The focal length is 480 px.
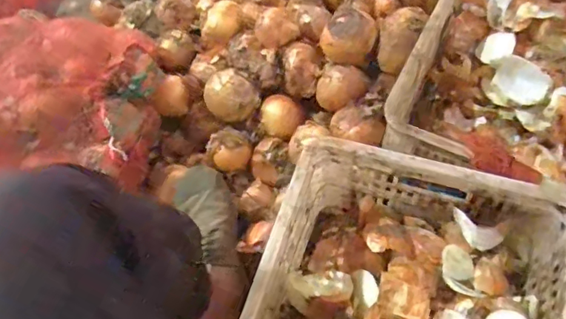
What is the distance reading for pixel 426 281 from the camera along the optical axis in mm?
639

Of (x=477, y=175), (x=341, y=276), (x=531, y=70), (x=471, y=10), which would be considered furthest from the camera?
(x=471, y=10)

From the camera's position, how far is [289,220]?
0.626 metres

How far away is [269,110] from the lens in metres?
0.909

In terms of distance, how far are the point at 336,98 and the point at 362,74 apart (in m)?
0.062

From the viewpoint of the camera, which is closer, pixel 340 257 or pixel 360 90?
pixel 340 257

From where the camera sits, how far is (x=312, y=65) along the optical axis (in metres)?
0.880

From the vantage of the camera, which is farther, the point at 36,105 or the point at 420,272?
the point at 36,105

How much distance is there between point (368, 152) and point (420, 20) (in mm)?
295

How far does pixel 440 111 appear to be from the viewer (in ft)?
2.788

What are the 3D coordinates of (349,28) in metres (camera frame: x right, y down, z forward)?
(0.118, -0.230, 0.852)

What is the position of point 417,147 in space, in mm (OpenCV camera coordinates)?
(198, -18, 712)

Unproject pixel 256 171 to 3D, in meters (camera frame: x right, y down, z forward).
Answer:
(-0.050, 0.022, 0.921)

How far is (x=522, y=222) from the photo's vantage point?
63.8cm

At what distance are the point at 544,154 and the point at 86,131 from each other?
73.4cm

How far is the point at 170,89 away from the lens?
36.20 inches

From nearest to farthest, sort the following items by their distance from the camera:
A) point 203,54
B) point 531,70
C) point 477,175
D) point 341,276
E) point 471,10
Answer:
1. point 477,175
2. point 341,276
3. point 531,70
4. point 471,10
5. point 203,54

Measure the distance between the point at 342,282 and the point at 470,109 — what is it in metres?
0.374

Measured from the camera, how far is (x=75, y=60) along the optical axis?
83.3 cm

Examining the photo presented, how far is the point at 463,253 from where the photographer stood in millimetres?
672

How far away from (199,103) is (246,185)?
18.5 centimetres

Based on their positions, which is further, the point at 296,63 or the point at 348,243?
the point at 296,63

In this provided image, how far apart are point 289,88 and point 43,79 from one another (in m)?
0.424
